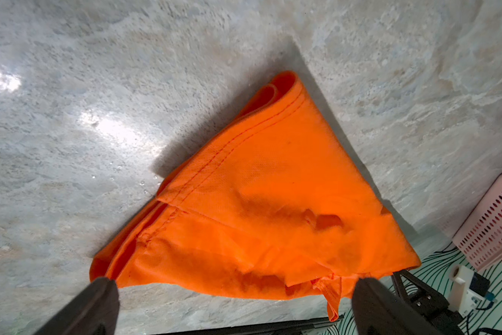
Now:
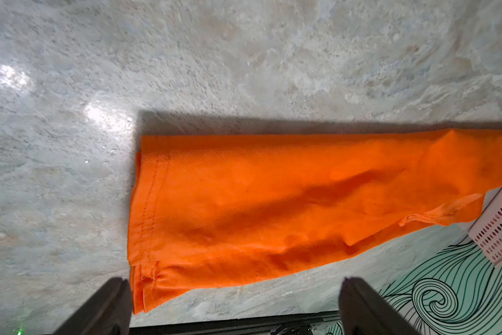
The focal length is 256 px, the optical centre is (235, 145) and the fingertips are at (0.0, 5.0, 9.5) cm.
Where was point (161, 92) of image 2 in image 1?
[168, 113]
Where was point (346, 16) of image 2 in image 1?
[340, 44]
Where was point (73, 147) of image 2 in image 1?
[82, 164]
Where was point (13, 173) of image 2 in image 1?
[23, 188]
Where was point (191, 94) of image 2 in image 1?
[195, 114]
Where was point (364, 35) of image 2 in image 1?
[356, 61]
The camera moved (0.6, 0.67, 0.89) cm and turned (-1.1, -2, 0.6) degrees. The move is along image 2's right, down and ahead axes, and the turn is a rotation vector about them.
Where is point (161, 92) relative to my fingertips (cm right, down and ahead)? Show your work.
In image 1: (168, 113)
Lens distortion: small, but non-square pixels can throw off triangulation
Depth by eye ≈ 13.4 cm
Right of the camera ≈ -3.9 cm
Down from the camera ≈ -2.6 cm
Offset = (right, down, depth) - fingertips = (-3.9, -2.6, 13.4) - (0.0, 5.0, 9.5) = (-3.9, -7.6, 3.9) cm
Between the fingers? no
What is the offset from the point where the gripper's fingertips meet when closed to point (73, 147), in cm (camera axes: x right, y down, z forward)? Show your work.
In image 1: (82, 164)
Lens distortion: small
Without the rotation = (82, 164) rotated by (1.1, 2, -0.6) degrees = (94, 160)
Disparity in x = 94 - 73 = 21 px
Pixels from centre = 94 - 235 = -141 px
Depth = (focal length * move right - pixels from centre * move ahead) / disparity = (256 * 0.6 - (-141) * 0.89) / 21 = (153.6 - (-125.49)) / 21 = 279.09 / 21 = 13.3 cm
Right of the camera = (x - centre x) * depth / focal length = (73 - 235) * 13.3 / 256 = -8.4 cm
Down from the camera = (y - centre y) * depth / focal length = (147 - 145) * 13.3 / 256 = 0.1 cm
Offset = (right, down, depth) - fingertips = (-8.4, 0.1, 13.3) - (0.0, 5.0, 9.5) = (-8.4, -4.9, 3.8) cm
Between the fingers? no
